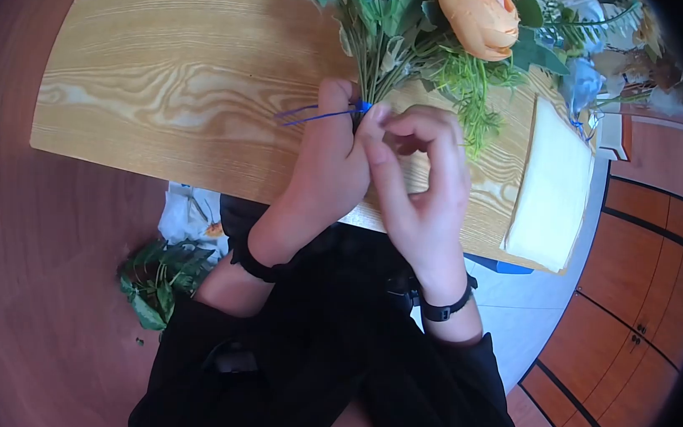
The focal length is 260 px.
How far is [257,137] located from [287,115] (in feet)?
0.180

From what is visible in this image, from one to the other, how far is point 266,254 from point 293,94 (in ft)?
0.586

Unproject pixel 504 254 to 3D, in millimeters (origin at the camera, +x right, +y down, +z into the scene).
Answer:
(281, 68, 373)

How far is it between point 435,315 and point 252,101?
322 mm

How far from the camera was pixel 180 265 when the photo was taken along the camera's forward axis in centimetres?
81.8

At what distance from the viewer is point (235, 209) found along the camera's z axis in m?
0.469

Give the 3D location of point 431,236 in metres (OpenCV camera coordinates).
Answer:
(0.071, 0.018, 0.193)

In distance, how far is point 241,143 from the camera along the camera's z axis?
268mm

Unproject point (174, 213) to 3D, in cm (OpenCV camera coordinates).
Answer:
(-64.4, 0.0, 84.7)

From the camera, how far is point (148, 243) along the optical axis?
2.686 feet

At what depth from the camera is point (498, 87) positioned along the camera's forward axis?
0.991 feet

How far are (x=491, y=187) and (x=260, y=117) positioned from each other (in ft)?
1.088

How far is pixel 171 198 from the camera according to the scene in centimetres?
86.7

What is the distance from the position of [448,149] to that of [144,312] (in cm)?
99.3

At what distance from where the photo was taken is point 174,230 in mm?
848

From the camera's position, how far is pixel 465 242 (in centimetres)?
34.9

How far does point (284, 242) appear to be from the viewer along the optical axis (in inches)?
9.29

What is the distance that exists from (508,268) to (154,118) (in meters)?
1.013
